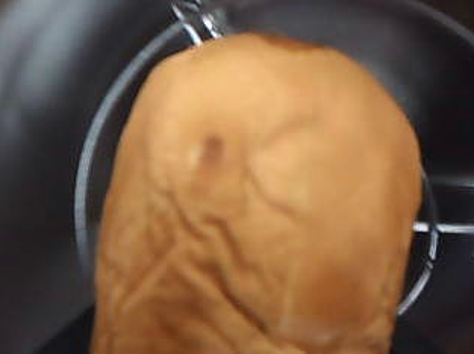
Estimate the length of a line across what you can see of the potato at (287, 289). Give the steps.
Actual span ≈ 3.9 cm
Opposite edges: (96, 268), (399, 302)
Apparent span = √((399 − 96)² + (302 − 268)²) = 305 px
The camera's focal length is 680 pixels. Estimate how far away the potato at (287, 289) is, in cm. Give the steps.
Depth = focal length × actual span ÷ apparent span = 680 × 3.9 ÷ 305 = 8.7 cm
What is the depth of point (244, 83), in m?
0.085
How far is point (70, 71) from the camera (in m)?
0.150
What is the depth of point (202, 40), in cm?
15.1
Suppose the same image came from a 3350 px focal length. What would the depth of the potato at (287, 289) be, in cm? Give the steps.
Depth = focal length × actual span ÷ apparent span = 3350 × 3.9 ÷ 305 = 42.8 cm
